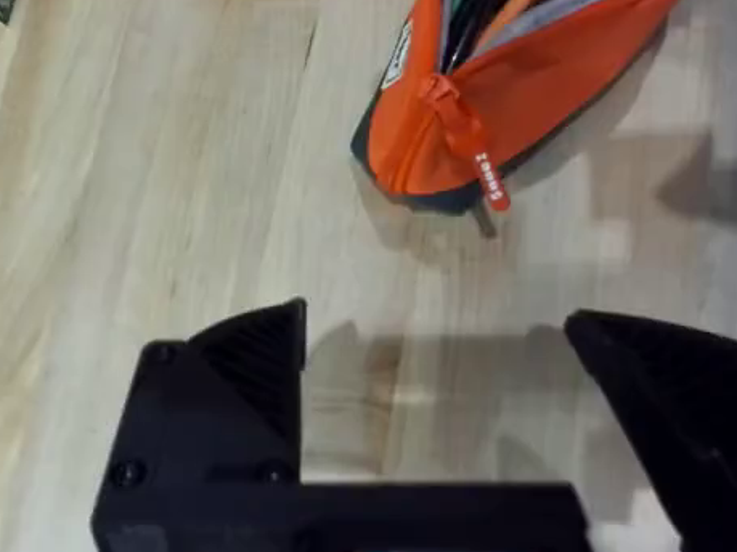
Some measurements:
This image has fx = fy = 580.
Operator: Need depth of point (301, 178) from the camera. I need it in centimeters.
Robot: 35.5 cm
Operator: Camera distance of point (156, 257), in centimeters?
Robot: 35.9 cm
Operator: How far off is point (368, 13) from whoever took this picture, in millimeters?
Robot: 370 mm
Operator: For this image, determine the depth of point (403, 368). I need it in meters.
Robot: 0.322 m
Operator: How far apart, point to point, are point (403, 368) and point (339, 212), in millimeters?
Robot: 98 mm
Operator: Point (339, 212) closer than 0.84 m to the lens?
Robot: yes
